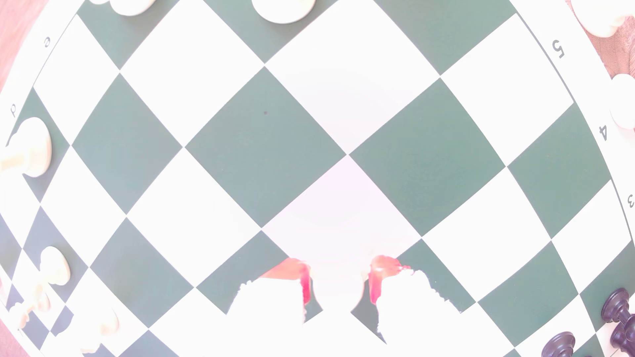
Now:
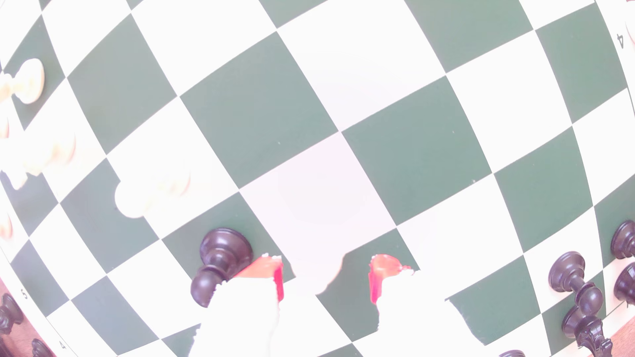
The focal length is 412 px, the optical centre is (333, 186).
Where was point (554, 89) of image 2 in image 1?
[531, 216]
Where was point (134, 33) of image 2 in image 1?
[138, 236]
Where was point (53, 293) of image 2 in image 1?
out of view
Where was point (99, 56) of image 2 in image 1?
[113, 253]
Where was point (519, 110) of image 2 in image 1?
[496, 247]
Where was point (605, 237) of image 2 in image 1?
[594, 310]
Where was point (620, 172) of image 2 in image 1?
[606, 257]
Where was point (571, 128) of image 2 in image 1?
[550, 243]
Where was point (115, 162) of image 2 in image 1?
[158, 333]
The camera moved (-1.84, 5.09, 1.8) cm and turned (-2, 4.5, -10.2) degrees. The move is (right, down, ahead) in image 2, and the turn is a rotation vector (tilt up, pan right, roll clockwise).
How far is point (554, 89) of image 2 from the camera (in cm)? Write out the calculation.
In image 1: (531, 216)
Lens distortion: too large to triangulate
Estimated depth ≈ 11.7 cm
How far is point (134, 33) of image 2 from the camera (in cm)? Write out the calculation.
In image 1: (138, 236)
Lens distortion: too large to triangulate
Estimated depth ≈ 11.1 cm
